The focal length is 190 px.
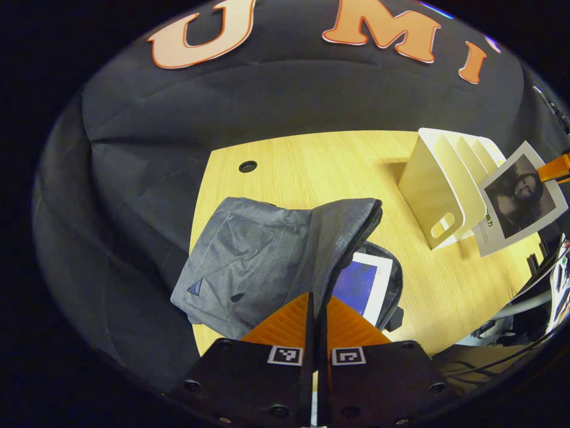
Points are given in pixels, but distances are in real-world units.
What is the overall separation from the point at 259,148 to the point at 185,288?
522 mm

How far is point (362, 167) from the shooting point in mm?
519

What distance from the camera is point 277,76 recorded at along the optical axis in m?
0.39

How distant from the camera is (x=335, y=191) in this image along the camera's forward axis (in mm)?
479

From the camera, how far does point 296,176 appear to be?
522mm

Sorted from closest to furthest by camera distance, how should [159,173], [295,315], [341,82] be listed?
[295,315], [341,82], [159,173]

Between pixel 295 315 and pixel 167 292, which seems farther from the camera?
pixel 167 292

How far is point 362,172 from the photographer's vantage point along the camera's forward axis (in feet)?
1.67

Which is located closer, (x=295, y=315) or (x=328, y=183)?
(x=295, y=315)

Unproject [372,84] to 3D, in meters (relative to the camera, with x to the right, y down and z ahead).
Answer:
(0.246, -0.464, 0.410)

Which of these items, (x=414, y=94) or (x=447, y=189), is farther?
(x=414, y=94)

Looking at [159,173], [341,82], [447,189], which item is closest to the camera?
[447,189]

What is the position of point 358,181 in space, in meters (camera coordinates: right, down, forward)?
(0.203, -0.104, 0.491)

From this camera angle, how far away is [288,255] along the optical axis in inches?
13.86

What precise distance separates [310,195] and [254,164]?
222mm

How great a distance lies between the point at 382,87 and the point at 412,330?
75.9cm

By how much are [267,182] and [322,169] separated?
162 mm

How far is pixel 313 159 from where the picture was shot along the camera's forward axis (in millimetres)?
555

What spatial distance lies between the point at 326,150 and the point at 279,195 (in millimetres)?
244

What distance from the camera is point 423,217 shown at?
1.203 ft

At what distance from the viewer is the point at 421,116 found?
51.0cm

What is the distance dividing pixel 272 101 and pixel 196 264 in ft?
1.73

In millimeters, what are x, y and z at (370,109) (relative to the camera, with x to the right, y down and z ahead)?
(274, -415, 511)
